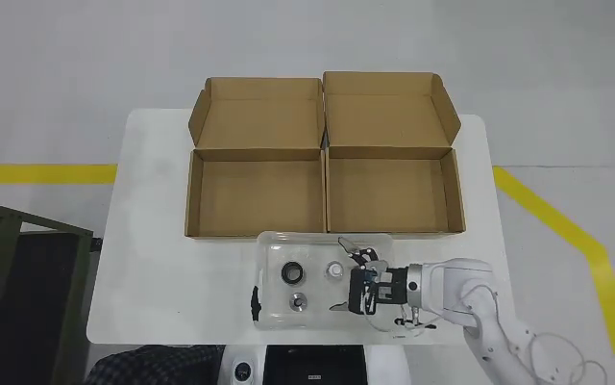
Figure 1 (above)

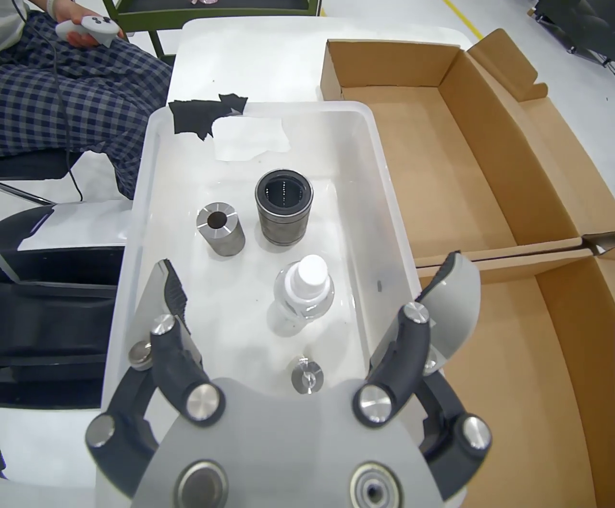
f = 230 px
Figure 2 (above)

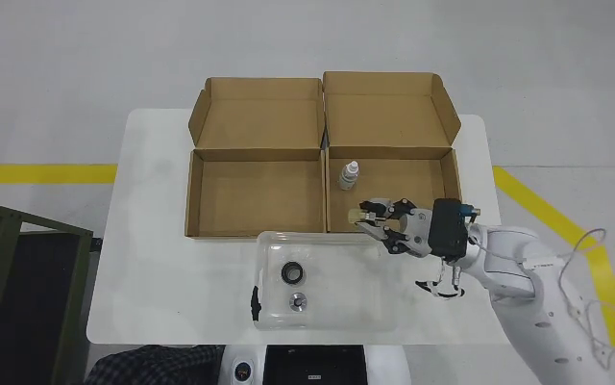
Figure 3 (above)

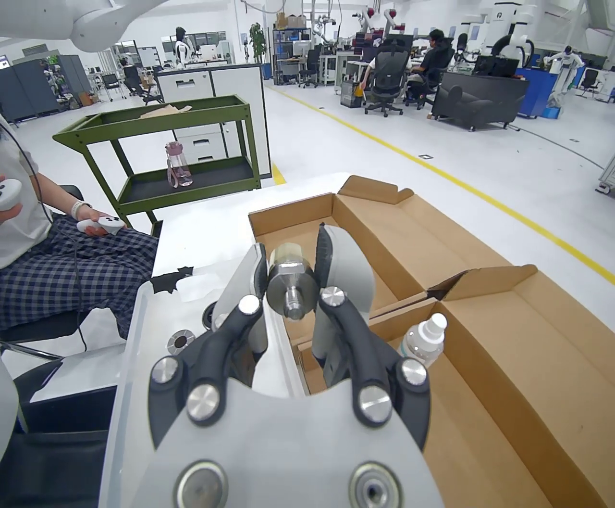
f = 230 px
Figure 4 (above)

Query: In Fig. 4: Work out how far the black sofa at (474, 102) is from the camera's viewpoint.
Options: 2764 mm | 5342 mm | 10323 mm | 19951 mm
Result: 2764 mm
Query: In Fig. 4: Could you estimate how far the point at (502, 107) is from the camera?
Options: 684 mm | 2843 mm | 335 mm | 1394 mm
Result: 2843 mm
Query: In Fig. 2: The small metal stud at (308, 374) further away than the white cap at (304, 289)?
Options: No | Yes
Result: Yes
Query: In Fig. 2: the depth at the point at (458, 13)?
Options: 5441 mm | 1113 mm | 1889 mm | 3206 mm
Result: 1889 mm
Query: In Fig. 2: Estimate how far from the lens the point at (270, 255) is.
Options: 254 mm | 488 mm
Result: 254 mm
